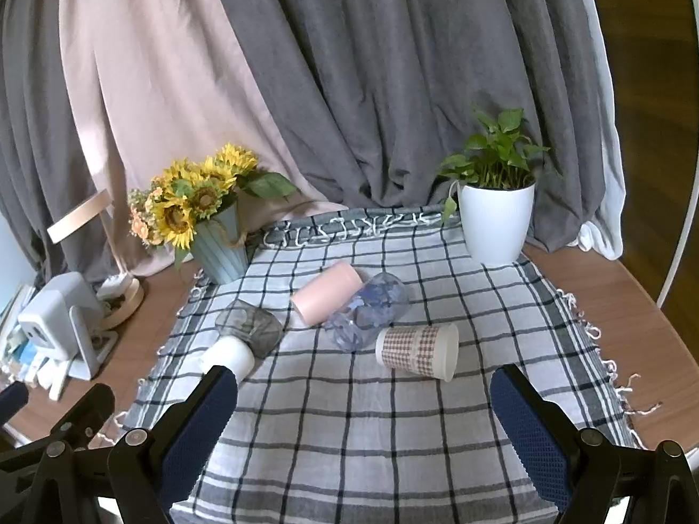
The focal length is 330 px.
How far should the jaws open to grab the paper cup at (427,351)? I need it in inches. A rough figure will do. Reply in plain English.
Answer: The width of the paper cup at (427,351) is 2 in.
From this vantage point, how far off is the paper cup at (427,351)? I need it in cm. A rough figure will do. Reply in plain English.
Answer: From the lens, the paper cup at (427,351) is about 37 cm away.
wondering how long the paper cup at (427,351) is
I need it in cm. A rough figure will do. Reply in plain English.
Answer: Judging from the image, the paper cup at (427,351) is about 10 cm long.
